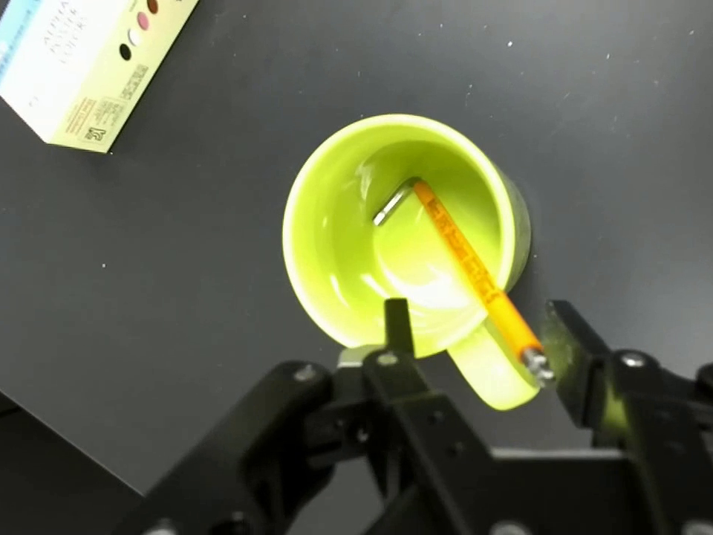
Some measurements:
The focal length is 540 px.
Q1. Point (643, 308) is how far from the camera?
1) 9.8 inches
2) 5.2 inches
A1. 1)

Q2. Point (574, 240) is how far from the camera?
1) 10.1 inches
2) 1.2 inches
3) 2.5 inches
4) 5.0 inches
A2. 1)

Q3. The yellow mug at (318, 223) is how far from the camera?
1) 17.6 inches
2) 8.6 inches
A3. 2)

